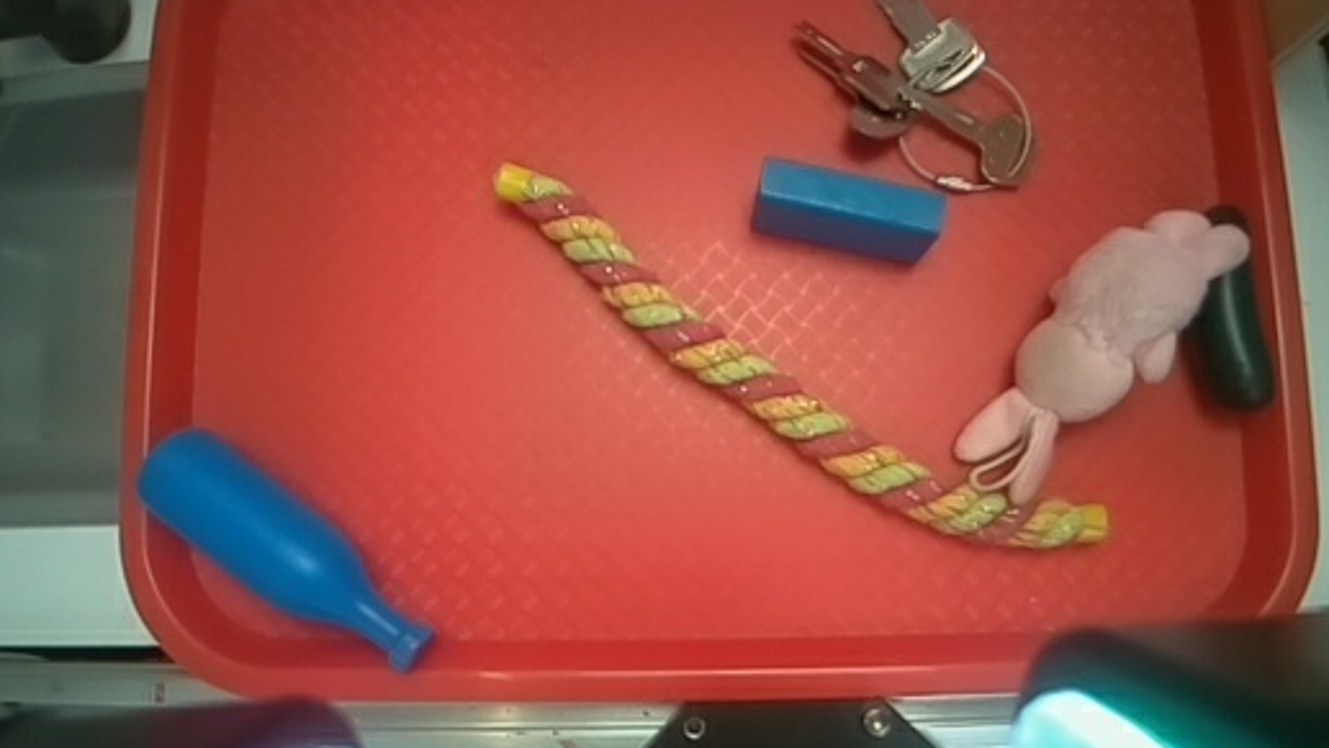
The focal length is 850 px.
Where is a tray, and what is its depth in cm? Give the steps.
Pixel: (705, 602)
Edge pixels: (132, 286), (1294, 274)
Size in pixels = sqrt((1294 - 132)^2 + (286 - 274)^2) = 1162 px
True size: about 41.3 cm
Distance = focal length * true size / size in pixels = 850 * 41.3 / 1162 = 30.2 cm
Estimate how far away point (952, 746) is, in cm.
29.0
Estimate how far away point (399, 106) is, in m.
0.309
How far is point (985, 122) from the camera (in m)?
0.312
